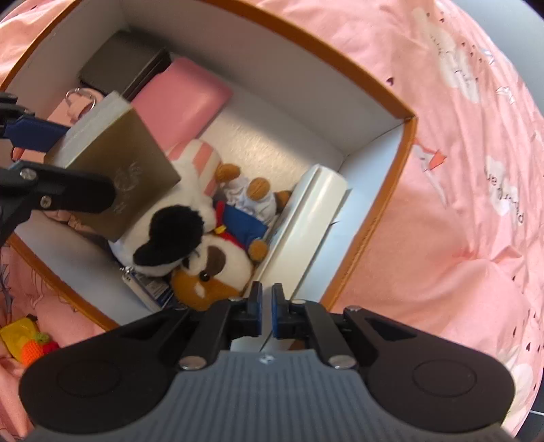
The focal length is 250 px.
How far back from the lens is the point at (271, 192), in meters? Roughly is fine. Close to 0.19 m.
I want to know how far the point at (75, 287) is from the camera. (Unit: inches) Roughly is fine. Roughly 5 in from the viewpoint.
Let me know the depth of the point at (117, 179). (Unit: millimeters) About 111 mm.
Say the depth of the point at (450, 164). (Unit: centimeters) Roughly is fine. I'd estimate 28 cm.
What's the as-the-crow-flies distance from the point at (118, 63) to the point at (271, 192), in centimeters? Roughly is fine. The distance is about 21 cm.
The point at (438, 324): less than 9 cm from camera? No.
